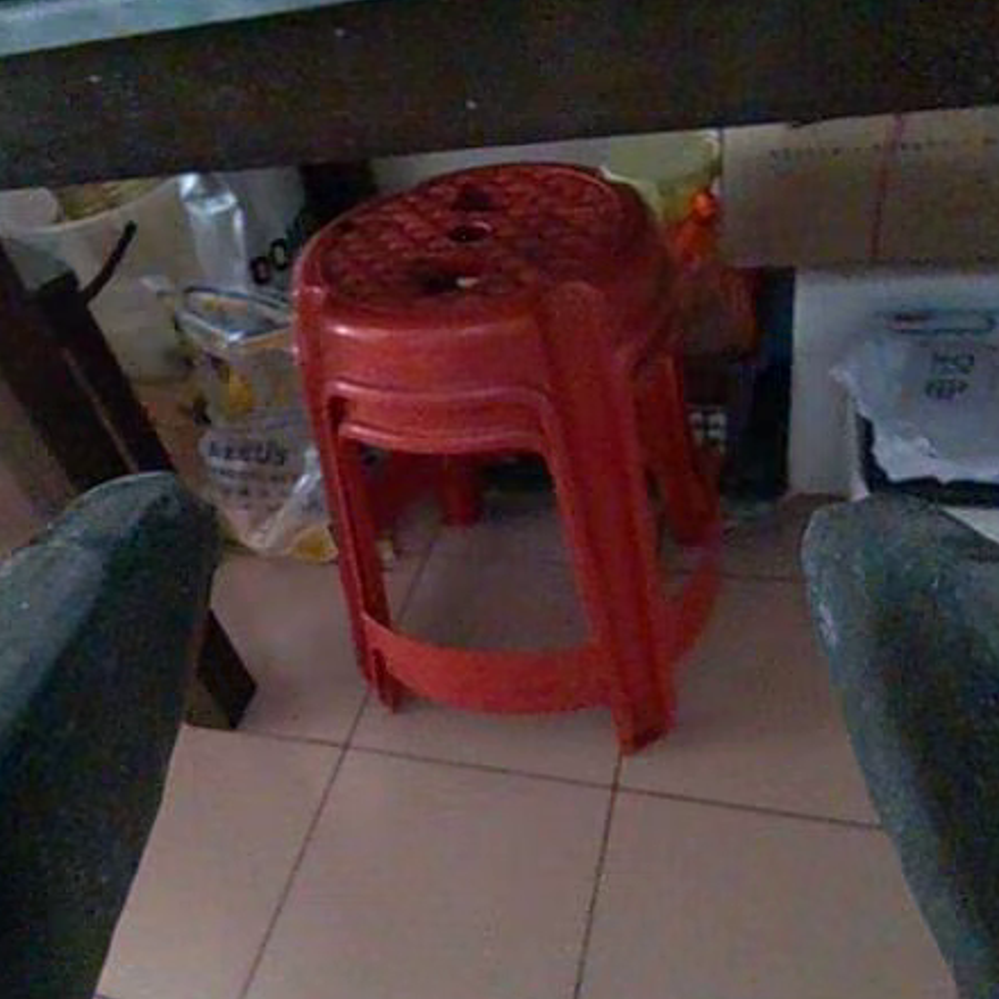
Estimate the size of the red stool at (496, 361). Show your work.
Actual size: about 48.9 cm
Edges: (459, 172), (564, 709)
Apparent size = sqrt((564 - 459)^2 + (709 - 172)^2) = 547 px
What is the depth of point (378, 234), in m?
0.770
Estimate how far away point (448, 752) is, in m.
0.929
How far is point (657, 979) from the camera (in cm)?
74.6
